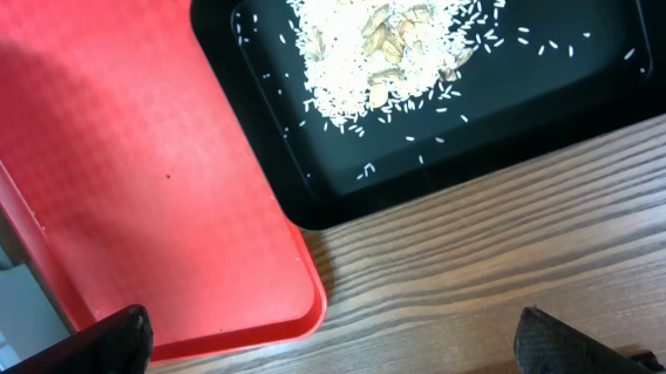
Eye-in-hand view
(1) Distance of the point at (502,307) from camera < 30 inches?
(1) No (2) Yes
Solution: 2
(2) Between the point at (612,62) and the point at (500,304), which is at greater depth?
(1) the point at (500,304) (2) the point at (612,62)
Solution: 1
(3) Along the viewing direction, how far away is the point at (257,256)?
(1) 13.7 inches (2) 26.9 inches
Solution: 1
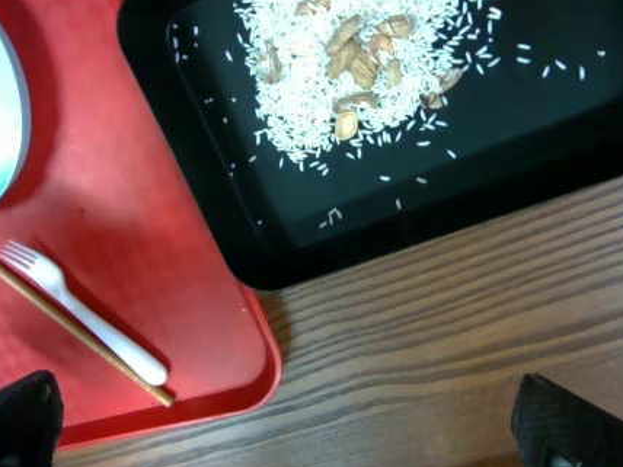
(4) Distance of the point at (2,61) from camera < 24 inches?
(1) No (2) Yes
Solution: 2
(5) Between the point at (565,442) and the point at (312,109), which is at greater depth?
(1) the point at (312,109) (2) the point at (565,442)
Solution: 1
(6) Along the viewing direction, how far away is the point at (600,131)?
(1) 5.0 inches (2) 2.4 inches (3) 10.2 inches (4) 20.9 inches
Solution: 3
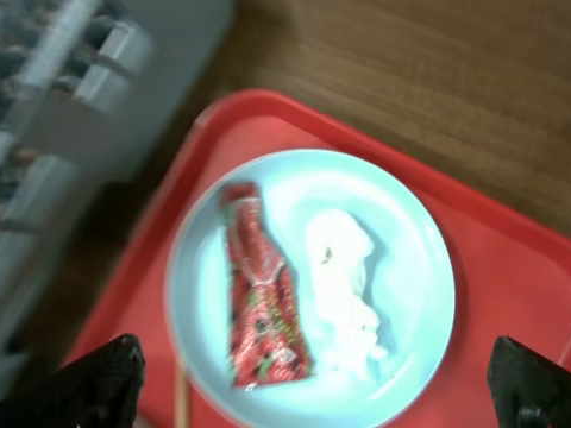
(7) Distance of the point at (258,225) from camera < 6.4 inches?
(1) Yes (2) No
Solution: 2
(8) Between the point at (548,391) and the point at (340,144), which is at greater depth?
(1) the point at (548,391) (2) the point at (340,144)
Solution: 2
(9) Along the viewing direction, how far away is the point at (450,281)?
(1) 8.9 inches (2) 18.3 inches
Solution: 1
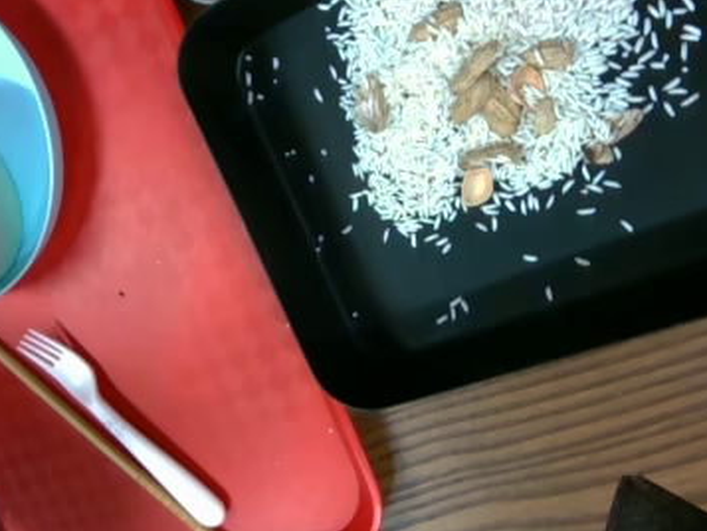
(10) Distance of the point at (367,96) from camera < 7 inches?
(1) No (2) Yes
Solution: 1
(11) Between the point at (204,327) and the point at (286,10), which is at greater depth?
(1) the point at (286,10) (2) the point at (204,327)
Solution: 2
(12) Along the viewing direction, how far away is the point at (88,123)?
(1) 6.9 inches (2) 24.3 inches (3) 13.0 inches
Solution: 3
